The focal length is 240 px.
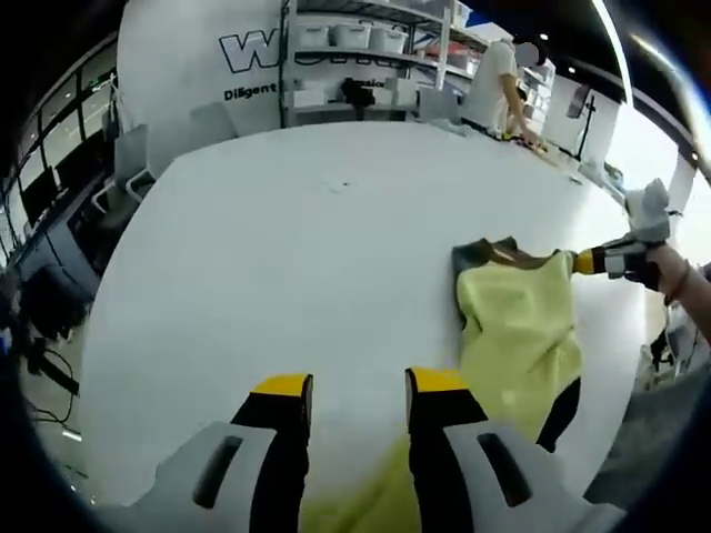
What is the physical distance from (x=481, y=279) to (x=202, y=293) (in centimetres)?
30.1

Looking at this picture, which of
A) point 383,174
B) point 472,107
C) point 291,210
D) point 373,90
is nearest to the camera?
point 291,210

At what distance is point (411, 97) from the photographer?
1.910m

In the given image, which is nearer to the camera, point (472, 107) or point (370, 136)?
point (370, 136)

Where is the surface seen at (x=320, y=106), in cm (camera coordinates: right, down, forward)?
(-32.8, -131.2, 158.8)

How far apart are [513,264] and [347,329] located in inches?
8.03

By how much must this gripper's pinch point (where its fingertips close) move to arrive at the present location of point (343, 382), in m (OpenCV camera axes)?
(-0.011, 0.043, 0.050)

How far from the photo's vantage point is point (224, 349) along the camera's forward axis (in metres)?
0.183

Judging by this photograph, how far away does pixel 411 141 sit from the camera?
2.237 feet

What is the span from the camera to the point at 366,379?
17.8 centimetres

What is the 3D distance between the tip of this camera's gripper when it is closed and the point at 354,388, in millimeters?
67

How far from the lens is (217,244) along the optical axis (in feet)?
0.927

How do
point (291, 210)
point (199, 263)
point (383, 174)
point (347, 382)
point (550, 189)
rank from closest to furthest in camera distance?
point (347, 382)
point (199, 263)
point (291, 210)
point (383, 174)
point (550, 189)

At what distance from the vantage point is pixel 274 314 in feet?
0.707

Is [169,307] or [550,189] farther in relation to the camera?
[550,189]

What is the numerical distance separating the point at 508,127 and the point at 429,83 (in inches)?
74.20

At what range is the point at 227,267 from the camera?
256mm

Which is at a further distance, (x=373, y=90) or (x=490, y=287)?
(x=373, y=90)

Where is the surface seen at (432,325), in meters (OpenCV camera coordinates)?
(0.070, 0.057, 0.216)

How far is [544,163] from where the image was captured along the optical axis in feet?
2.871

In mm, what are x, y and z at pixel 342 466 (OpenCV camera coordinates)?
(-13, 145, 125)

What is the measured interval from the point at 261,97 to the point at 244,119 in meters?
0.282

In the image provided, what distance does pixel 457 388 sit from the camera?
82 millimetres

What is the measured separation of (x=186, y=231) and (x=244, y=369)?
26.6 centimetres

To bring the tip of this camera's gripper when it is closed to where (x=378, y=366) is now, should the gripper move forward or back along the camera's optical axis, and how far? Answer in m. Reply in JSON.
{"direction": "forward", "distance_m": 0.062}

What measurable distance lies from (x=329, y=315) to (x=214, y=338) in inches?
4.63

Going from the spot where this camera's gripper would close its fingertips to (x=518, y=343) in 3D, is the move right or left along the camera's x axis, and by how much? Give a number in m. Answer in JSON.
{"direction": "right", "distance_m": 0.115}
